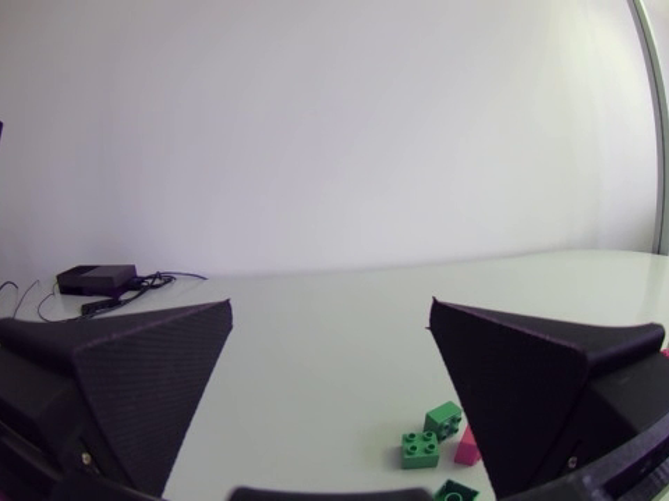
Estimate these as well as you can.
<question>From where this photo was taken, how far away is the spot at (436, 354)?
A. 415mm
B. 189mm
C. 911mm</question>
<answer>A.</answer>
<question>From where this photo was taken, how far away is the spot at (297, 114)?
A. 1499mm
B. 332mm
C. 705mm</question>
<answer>C.</answer>
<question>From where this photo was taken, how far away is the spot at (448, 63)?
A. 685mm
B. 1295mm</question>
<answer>A.</answer>
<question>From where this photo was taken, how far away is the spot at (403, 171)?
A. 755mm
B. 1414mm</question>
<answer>A.</answer>
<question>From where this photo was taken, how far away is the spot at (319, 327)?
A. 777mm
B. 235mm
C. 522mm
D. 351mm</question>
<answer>C.</answer>
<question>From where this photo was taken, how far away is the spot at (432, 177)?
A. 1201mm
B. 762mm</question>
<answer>B.</answer>
